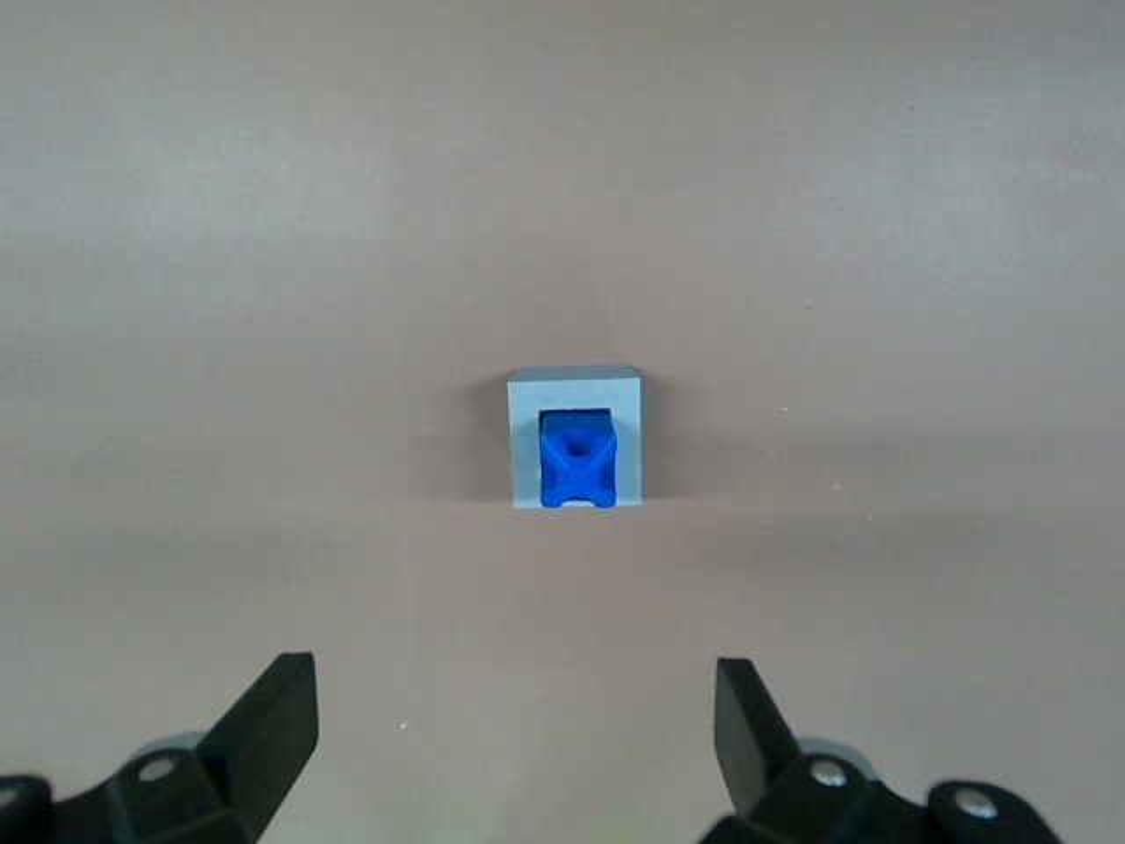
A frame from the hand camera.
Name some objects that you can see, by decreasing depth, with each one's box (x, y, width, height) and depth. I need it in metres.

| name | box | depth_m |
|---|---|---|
| light blue block | [508, 366, 134, 142] | 0.459 |
| blue plastic block | [540, 410, 77, 98] | 0.419 |

